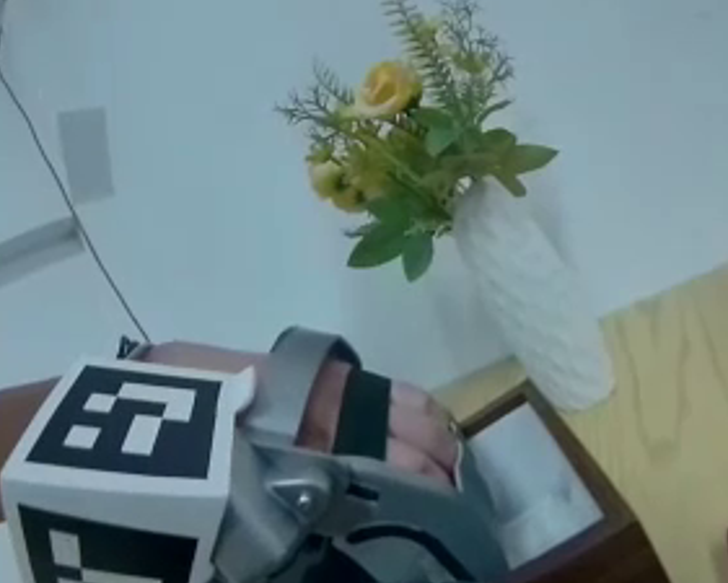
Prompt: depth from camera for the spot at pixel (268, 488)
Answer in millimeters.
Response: 116 millimeters

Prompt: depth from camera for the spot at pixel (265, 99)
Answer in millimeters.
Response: 563 millimeters

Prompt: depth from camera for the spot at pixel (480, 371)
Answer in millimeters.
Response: 509 millimeters

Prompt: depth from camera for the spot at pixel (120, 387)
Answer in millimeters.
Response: 129 millimeters

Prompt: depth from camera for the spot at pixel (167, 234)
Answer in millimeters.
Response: 779 millimeters

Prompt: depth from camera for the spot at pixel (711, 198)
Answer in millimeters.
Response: 306 millimeters

